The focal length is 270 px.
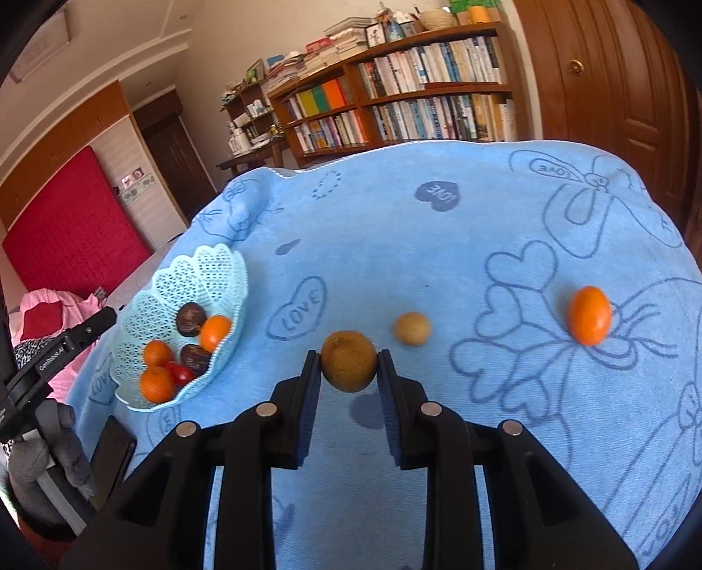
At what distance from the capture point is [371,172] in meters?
0.420

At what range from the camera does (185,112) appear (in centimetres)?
353.1

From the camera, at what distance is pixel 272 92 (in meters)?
1.487

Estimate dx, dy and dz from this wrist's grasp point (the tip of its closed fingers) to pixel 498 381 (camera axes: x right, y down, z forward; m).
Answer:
(0.099, 0.025, 0.023)

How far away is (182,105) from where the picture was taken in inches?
136.90

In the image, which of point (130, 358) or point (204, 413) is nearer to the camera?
point (204, 413)

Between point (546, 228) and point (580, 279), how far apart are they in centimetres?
7.5

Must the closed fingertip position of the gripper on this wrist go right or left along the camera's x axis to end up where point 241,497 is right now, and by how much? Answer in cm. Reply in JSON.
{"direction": "left", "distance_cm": 2.4}

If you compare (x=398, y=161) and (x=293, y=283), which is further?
(x=398, y=161)

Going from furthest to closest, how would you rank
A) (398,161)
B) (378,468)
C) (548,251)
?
(398,161), (548,251), (378,468)

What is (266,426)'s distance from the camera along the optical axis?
6.9 centimetres

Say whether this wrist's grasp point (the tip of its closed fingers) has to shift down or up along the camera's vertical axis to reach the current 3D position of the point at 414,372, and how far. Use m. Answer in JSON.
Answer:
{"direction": "down", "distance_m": 0.023}

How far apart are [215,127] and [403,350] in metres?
4.270

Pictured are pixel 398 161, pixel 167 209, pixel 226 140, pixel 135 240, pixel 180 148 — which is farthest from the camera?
pixel 180 148

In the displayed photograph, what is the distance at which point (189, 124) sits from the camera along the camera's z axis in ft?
12.265

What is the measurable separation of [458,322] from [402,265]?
8.6 centimetres

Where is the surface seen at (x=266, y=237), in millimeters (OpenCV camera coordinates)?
(-124, -79, 395)

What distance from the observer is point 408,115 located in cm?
110.2

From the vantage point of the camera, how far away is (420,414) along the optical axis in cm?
7.4

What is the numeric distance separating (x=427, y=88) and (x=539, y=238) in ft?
3.605

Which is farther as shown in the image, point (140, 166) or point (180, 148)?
point (180, 148)

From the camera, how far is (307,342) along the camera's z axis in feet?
0.765

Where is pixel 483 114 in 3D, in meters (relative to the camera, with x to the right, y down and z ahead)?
(0.555, -0.717, 0.839)

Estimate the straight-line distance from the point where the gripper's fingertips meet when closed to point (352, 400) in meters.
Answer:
0.068

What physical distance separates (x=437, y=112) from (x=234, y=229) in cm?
109.3

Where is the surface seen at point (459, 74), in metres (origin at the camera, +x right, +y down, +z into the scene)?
(0.455, -0.878, 0.773)

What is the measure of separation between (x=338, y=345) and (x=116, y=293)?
256.0 cm
